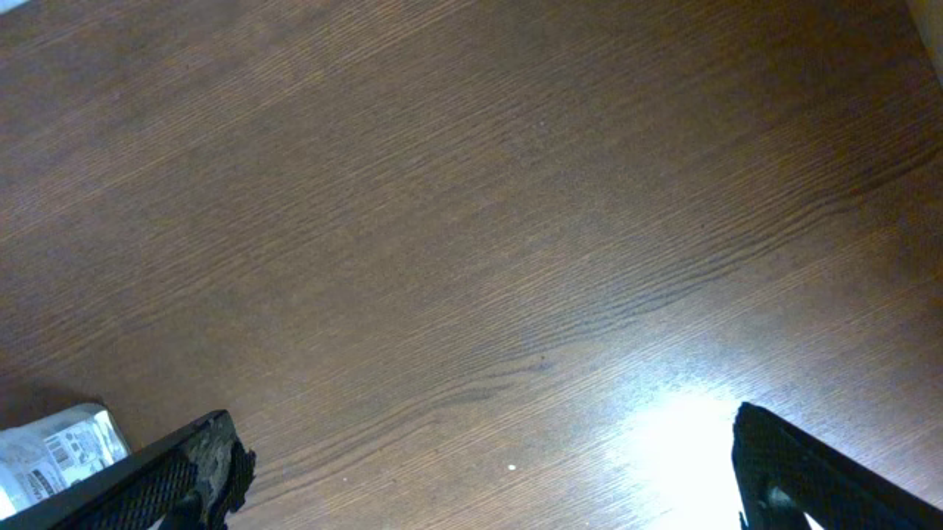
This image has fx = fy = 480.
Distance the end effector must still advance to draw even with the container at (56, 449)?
The container: 14.9cm.
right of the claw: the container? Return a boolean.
False
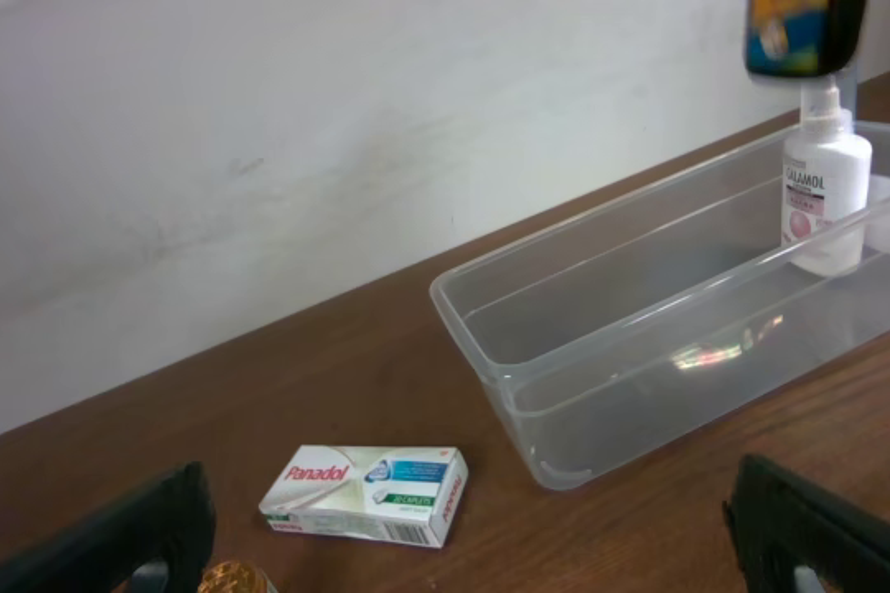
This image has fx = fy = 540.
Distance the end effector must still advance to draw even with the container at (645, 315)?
The container at (645, 315): 15.4cm.
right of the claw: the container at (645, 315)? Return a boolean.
True
